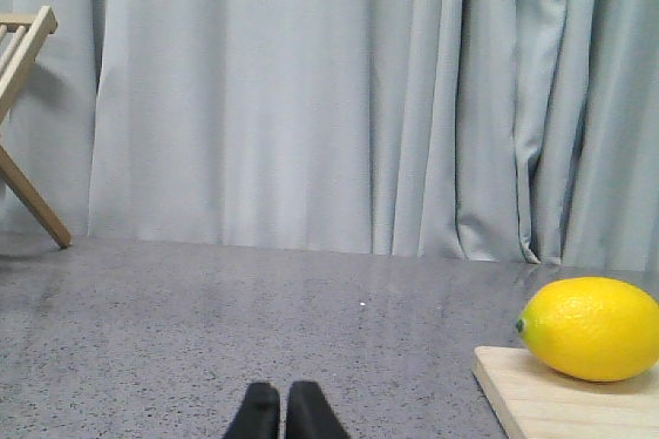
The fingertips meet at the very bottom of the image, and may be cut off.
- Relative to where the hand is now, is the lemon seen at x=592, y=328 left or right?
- Confirmed: right.
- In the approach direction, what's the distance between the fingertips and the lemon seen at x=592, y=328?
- Around 20.5 cm forward.
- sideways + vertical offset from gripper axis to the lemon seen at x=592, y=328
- Shift 18.3 cm right and 8.6 cm down.
